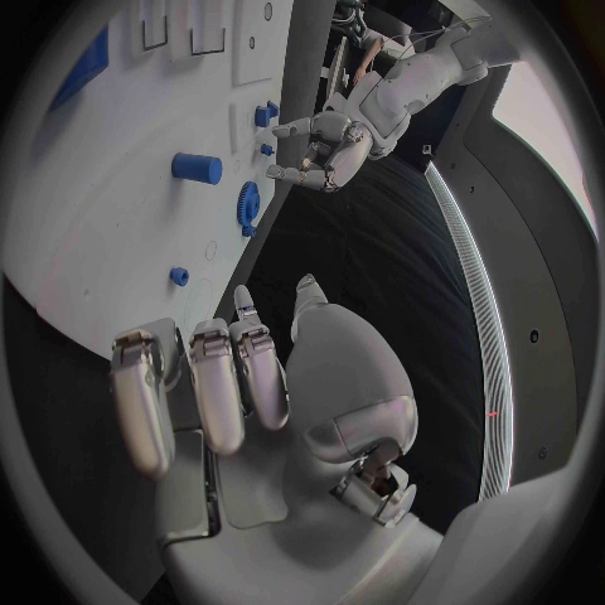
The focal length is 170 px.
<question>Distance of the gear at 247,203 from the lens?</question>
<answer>0.242 m</answer>
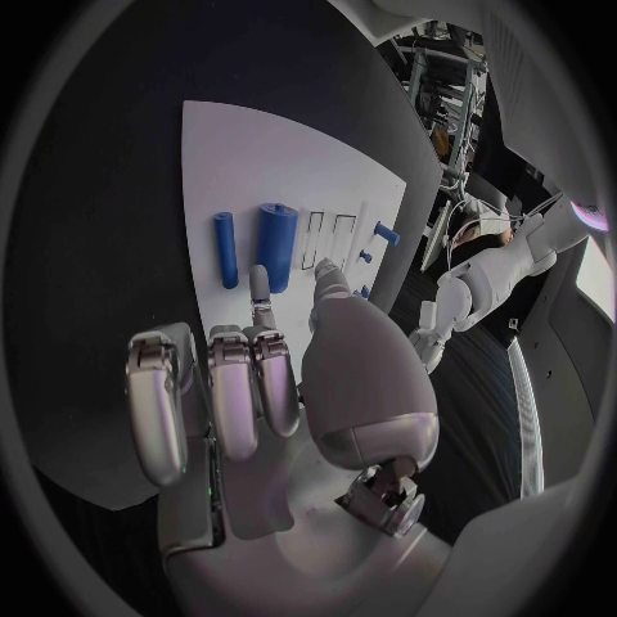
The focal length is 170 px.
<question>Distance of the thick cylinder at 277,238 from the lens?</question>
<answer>0.132 m</answer>
